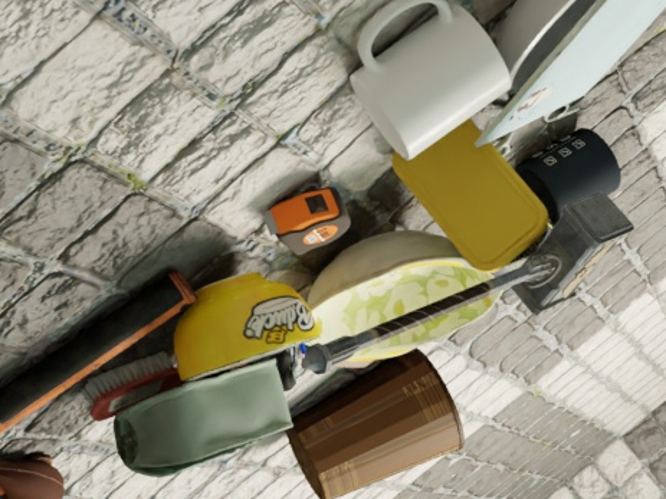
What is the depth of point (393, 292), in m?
1.17
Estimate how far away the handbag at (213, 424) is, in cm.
110.5
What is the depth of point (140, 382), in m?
1.11
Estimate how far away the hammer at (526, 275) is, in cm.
95.3
